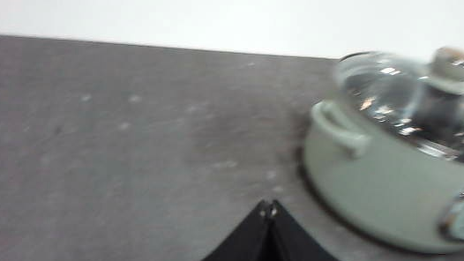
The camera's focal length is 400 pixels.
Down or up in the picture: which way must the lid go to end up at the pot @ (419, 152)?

down

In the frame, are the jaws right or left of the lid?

left

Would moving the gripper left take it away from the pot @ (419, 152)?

yes

